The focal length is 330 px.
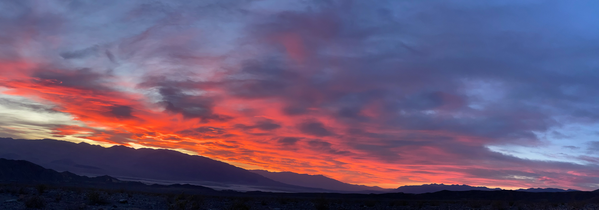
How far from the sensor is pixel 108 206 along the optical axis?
24.6 meters

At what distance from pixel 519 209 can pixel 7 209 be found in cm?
3872

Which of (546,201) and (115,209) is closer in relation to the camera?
(115,209)

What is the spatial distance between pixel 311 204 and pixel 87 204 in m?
20.8

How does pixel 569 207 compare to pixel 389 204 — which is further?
pixel 389 204

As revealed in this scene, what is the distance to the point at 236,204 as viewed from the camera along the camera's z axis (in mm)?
25547

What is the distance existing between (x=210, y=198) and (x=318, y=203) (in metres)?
17.9

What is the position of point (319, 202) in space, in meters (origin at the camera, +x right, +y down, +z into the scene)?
(1.99, 9.87, 33.81)

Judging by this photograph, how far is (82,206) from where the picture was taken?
22203 millimetres

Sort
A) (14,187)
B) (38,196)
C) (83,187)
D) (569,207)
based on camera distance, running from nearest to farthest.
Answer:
1. (38,196)
2. (569,207)
3. (14,187)
4. (83,187)

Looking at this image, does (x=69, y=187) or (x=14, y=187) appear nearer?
(x=14, y=187)

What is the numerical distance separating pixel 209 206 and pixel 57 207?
1162 cm

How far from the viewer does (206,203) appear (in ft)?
109

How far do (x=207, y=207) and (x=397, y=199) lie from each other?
5571 cm

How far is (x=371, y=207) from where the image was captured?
112 feet

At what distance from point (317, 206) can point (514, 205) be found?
2148 centimetres

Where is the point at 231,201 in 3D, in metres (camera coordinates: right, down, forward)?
(-7.72, 11.00, 38.16)

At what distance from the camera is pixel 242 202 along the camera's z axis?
27422mm

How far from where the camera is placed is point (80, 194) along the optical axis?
110 ft

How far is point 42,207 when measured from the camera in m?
21.7

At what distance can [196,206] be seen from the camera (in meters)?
26.6

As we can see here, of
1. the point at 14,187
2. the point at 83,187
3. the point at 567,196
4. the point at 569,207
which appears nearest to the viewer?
the point at 569,207

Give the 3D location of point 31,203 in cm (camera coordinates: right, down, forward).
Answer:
(-1703, 627, 2123)
